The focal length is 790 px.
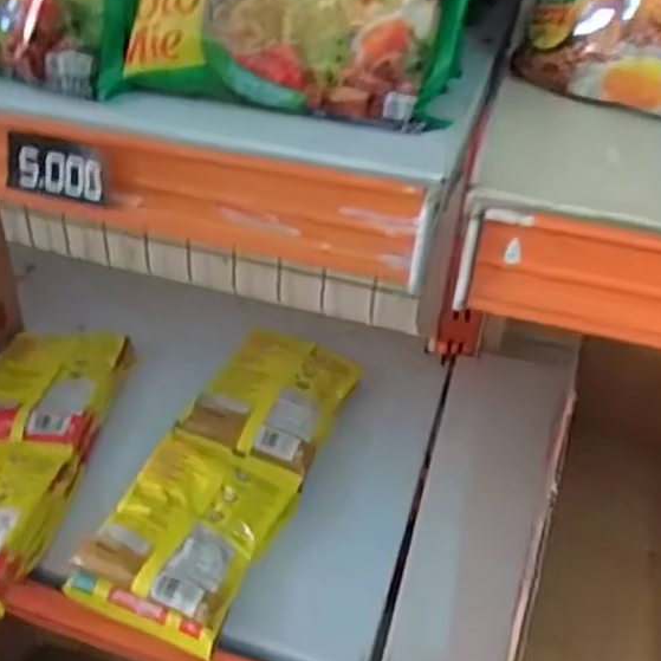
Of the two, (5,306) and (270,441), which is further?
(5,306)

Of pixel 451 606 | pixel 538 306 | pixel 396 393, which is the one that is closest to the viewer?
pixel 538 306

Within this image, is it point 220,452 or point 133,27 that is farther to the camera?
point 220,452

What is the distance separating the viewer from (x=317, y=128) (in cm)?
30.4

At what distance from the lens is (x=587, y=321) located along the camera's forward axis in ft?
0.925

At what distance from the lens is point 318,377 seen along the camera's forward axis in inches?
25.54

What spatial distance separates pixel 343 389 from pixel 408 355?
0.115 metres

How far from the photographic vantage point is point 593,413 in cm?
59.8

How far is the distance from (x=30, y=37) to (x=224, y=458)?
0.348 metres

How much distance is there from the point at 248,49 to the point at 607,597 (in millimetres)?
437

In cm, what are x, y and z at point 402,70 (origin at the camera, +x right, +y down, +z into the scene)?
(2.8, -9.9, 30.0)

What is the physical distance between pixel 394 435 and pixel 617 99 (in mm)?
388

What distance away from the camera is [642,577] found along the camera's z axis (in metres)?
0.569

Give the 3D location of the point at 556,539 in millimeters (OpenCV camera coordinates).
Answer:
(153, 142, 564)

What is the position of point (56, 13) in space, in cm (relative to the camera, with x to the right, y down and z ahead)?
(-11.1, -12.8, 30.6)

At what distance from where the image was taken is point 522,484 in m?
0.610

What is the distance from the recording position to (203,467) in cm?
57.1

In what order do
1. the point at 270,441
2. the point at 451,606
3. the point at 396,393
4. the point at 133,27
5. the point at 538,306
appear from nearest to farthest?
the point at 538,306
the point at 133,27
the point at 451,606
the point at 270,441
the point at 396,393

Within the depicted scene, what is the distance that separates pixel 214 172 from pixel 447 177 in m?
0.087

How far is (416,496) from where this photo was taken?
0.625 m

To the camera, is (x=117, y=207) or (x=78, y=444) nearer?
(x=117, y=207)

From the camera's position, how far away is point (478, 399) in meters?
0.704

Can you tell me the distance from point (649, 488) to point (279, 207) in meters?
0.418
